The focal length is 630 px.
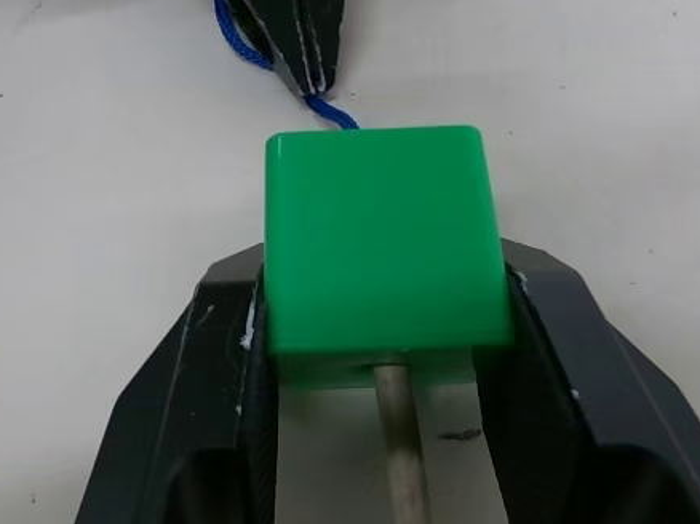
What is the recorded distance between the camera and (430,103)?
112mm

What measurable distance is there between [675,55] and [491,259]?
7.3 centimetres

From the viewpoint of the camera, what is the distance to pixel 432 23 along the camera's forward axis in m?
0.118

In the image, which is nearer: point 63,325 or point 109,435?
point 109,435

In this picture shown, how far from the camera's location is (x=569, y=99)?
11.3 centimetres

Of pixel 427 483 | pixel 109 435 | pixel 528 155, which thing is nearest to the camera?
pixel 109 435

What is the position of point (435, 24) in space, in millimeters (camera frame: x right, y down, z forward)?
(16, -46, 118)

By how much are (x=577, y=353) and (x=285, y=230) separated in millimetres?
35

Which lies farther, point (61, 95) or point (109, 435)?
point (61, 95)

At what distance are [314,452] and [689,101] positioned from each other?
0.090 m

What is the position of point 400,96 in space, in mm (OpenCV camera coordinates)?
(9, -30, 112)

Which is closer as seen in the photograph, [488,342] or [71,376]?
[488,342]

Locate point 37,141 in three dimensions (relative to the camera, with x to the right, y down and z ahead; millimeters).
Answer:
(-58, -22, 111)

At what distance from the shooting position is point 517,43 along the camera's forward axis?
0.117m

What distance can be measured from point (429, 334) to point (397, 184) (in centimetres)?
1.9

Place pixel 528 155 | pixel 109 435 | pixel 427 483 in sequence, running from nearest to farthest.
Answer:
pixel 109 435, pixel 427 483, pixel 528 155

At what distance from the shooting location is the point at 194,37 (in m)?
0.118

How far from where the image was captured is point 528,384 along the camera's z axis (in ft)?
0.228

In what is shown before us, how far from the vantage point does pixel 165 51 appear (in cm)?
11.7

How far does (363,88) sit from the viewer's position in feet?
0.369

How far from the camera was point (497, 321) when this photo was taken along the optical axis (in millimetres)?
72

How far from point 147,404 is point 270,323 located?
16 millimetres

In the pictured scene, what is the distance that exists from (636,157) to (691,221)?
0.54 inches
